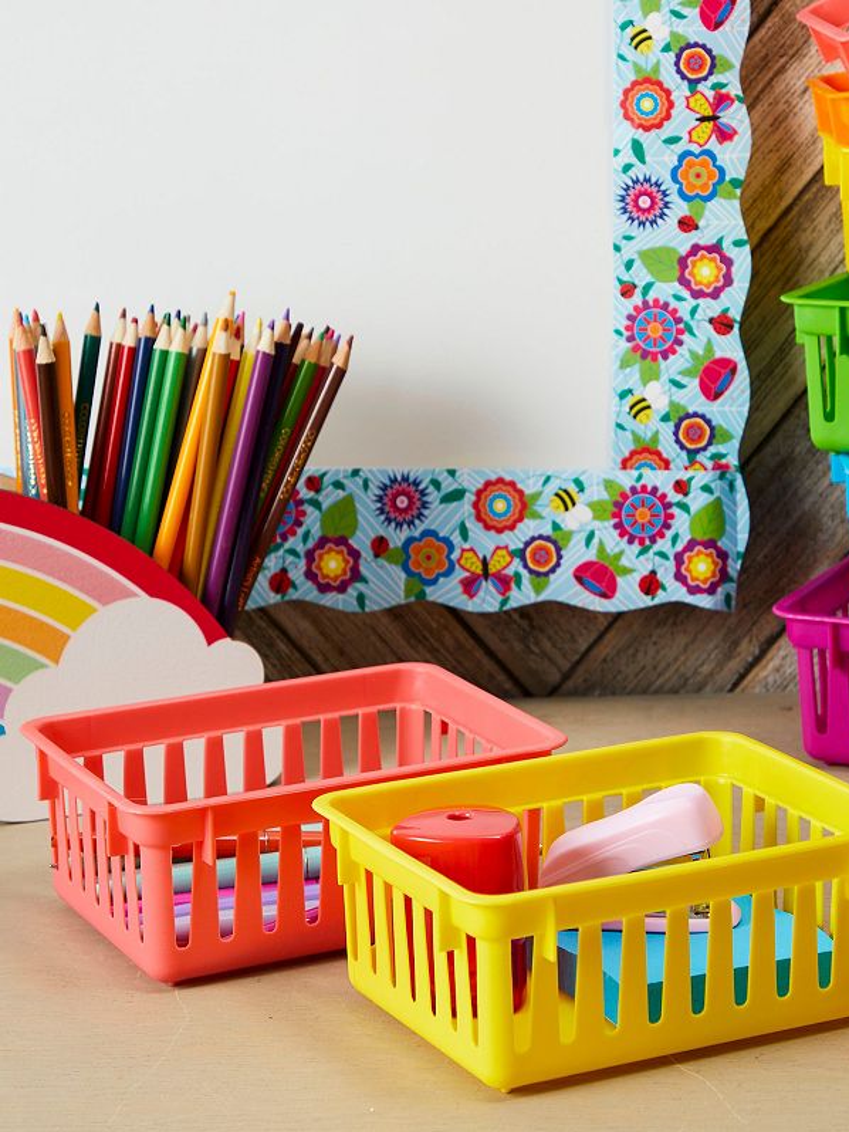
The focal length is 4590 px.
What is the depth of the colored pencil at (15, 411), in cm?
183.1
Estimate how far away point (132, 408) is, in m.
1.841
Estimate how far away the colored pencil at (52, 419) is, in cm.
181.6
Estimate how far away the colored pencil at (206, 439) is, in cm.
183.5
